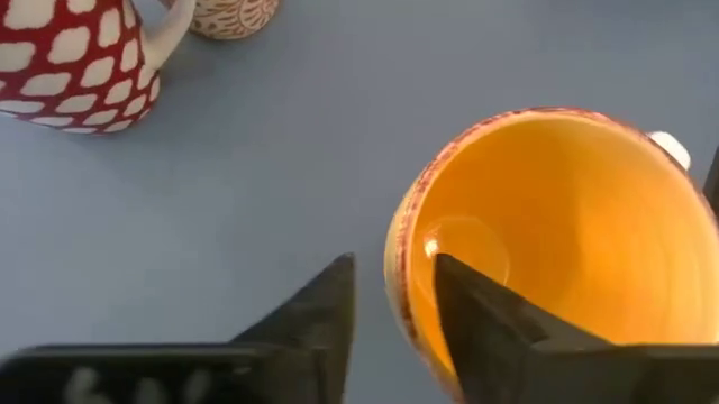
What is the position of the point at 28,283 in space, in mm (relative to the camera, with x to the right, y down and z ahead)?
(-163, 38, 176)

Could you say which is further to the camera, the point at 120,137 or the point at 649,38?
the point at 649,38

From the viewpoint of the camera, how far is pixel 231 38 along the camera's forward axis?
0.20 metres

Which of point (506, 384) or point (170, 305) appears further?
point (170, 305)

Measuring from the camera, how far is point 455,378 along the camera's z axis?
86 mm

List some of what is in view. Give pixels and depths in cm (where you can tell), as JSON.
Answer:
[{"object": "orange mug", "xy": [562, 226]}, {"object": "red-and-white mug", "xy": [67, 56], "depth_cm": 12.3}]

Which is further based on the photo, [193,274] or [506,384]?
[193,274]

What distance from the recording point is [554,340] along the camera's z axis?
5.9 cm

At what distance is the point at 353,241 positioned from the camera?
0.20 metres

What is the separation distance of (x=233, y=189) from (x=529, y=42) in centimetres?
20.0

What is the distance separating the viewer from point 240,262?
7.38 inches

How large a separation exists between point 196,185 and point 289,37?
10.0cm

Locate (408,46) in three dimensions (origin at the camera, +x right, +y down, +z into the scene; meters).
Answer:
(0.027, -0.095, 0.217)

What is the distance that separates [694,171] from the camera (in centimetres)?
22.4

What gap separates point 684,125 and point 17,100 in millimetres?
343

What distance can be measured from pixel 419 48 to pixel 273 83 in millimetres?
89

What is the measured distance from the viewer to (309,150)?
20.0 centimetres

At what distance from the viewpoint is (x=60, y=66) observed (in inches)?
4.88
